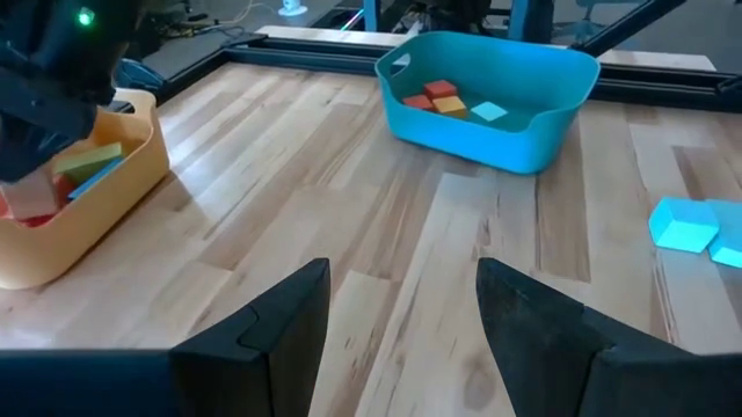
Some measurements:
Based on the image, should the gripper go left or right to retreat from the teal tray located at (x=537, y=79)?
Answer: Left
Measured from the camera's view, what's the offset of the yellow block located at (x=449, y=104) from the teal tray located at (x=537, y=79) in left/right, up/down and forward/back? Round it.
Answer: 10cm left, 3cm down, 1cm back
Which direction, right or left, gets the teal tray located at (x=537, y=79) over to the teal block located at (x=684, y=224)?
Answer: Right
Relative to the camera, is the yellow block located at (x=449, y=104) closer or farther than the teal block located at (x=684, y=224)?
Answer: Farther
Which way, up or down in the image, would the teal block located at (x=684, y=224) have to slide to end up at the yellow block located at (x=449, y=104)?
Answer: Up
